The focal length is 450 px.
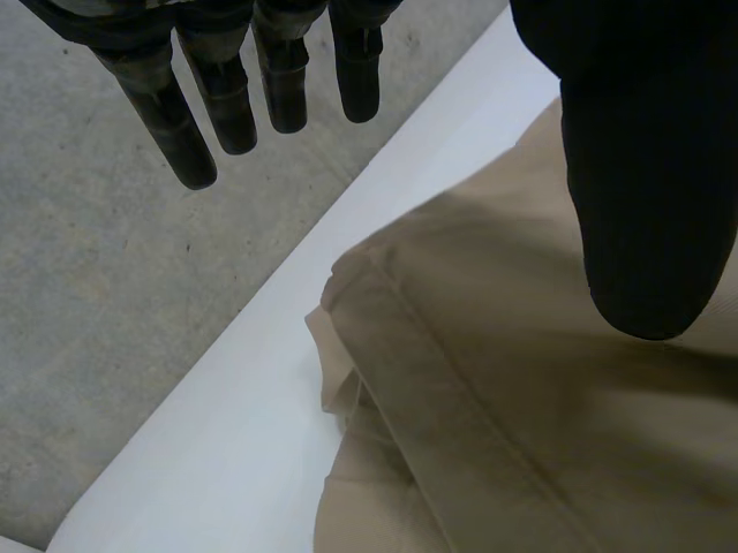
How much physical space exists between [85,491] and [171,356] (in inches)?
6.94

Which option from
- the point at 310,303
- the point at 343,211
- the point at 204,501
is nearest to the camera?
the point at 204,501

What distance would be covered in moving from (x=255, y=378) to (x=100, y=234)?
24.5 cm

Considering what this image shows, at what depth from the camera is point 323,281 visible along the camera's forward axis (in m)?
0.45

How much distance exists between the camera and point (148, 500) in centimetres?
40.3

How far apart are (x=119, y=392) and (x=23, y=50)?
0.37m

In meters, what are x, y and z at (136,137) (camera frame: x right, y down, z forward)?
(-0.257, -0.158, 0.496)

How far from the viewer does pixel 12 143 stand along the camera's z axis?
1.455ft

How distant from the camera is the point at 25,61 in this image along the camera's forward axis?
44.1 centimetres

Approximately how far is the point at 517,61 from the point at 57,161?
19.78 inches

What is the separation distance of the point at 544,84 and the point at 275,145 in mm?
322

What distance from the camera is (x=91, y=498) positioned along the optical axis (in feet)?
1.61

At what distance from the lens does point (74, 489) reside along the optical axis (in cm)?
51.0

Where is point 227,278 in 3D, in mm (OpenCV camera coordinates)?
(-177, -3, 564)

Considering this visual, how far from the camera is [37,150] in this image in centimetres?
45.4

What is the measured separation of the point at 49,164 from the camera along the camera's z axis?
0.46 m

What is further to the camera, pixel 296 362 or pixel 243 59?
pixel 243 59

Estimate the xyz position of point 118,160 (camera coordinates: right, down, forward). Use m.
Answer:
(-0.275, -0.131, 0.490)

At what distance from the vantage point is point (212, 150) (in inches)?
20.99

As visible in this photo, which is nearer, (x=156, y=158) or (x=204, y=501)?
(x=204, y=501)

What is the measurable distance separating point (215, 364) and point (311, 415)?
0.23 meters

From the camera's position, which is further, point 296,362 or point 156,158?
point 156,158

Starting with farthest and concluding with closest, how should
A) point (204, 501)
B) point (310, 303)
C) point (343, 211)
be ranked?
point (343, 211) > point (310, 303) > point (204, 501)
